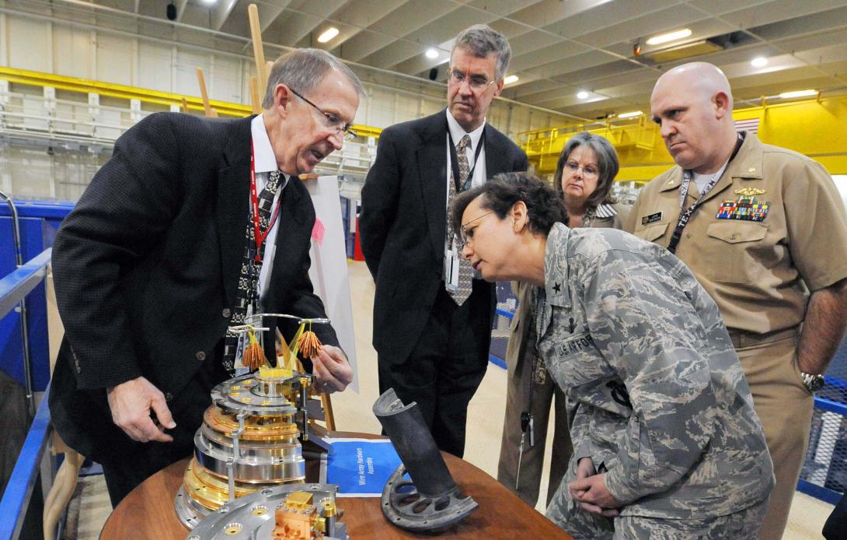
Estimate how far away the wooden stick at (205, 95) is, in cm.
259.1
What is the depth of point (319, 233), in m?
2.416
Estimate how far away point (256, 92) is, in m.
2.371
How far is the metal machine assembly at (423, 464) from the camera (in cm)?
95.0
